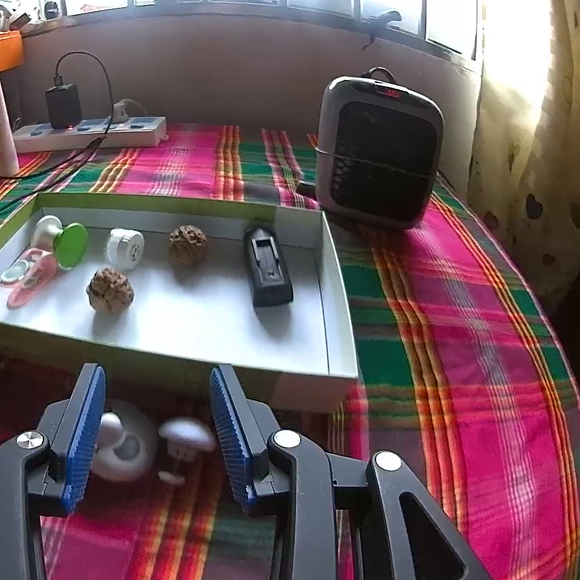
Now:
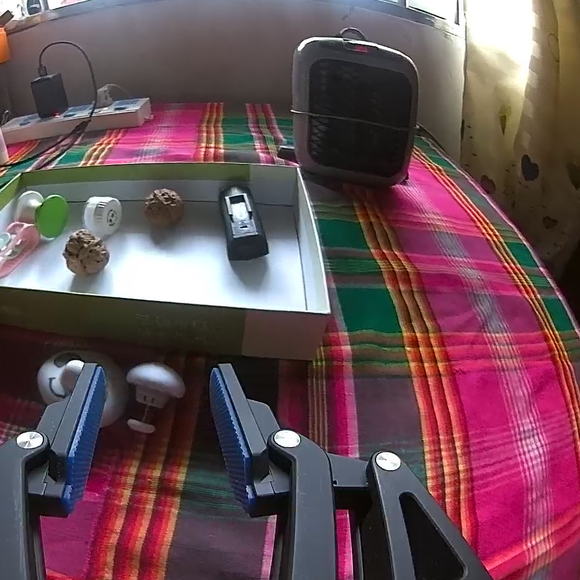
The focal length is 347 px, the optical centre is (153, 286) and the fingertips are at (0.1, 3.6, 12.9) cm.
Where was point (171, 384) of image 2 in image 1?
[202, 439]
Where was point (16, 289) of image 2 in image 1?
[40, 332]
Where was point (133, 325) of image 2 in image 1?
[163, 377]
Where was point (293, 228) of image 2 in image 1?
[314, 273]
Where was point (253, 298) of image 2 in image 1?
[278, 351]
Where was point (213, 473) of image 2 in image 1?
[238, 522]
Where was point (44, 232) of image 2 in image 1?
[62, 261]
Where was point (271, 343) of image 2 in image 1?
[298, 400]
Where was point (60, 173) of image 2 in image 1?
[79, 198]
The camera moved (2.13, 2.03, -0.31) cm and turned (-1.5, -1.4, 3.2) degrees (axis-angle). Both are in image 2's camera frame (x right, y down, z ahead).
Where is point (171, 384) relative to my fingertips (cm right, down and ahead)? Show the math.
Same point in image 1: (202, 439)
Lens distortion: too large to triangulate
Depth ≈ 14.0 cm
Right of the camera = (x - centre x) * depth / focal length = (171 - 153) * 14.0 / 347 = 0.7 cm
Down from the camera = (y - centre y) * depth / focal length = (384 - 286) * 14.0 / 347 = 4.0 cm
Offset = (right, down, depth) - fingertips = (0.7, 4.0, 14.0) - (0.1, 3.6, 12.9) = (0.6, 0.4, 1.1) cm
Between the fingers? maybe
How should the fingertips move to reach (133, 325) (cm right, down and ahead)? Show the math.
Same point in image 1: (163, 377)
Lens distortion: small
With the camera's turn undone = (163, 377) rotated by (1.5, 1.4, -3.2) degrees = (176, 367)
Shift in x = 176 - 133 = 43 px
Pixels from centre = 176 - 153 = 23 px
Depth = (focal length * move right - pixels from centre * move ahead) / shift = (347 * 2.13 - 23 * (-0.31)) / 43 = (739.11 - (-7.13)) / 43 = 746.24 / 43 = 17.4 cm
Right of the camera = (x - centre x) * depth / focal length = (133 - 153) * 17.4 / 347 = -1.0 cm
Down from the camera = (y - centre y) * depth / focal length = (325 - 286) * 17.4 / 347 = 2.0 cm
Offset = (right, down, depth) - fingertips = (-1.0, 2.0, 17.4) - (0.1, 3.6, 12.9) = (-1.1, -1.6, 4.5) cm
Between the fingers? no
